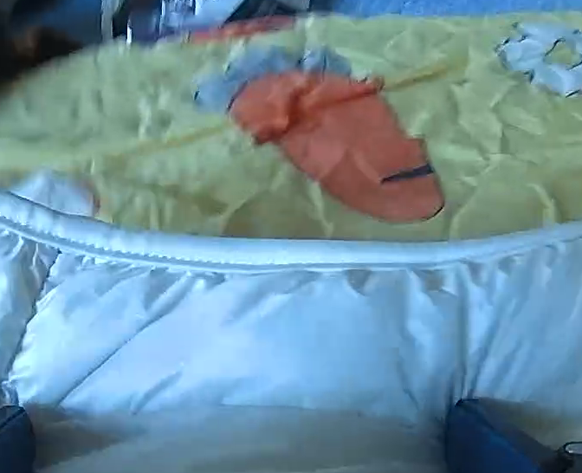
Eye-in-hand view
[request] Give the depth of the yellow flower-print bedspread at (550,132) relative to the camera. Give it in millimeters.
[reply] roughly 324 mm
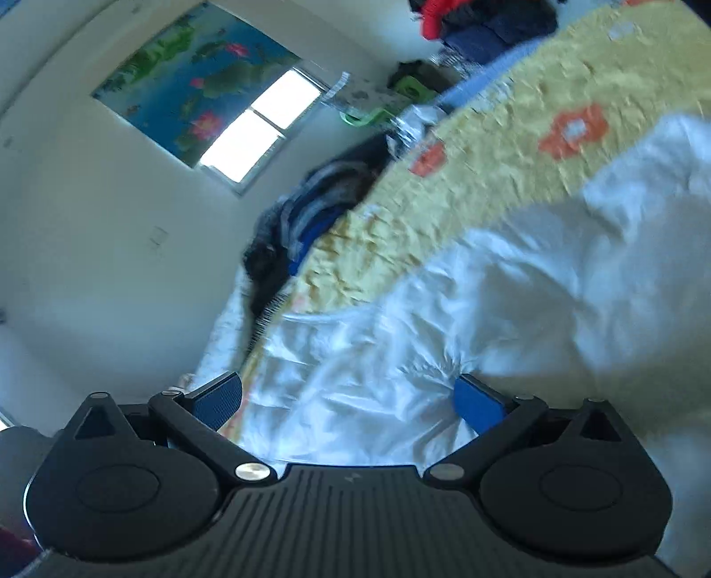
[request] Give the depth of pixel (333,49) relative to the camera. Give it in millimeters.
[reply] roughly 2267 mm
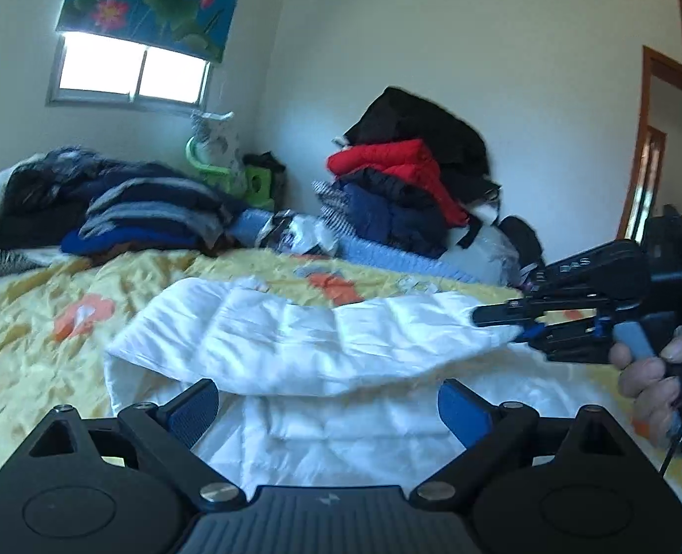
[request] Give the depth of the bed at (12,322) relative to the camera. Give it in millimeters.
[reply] roughly 332 mm
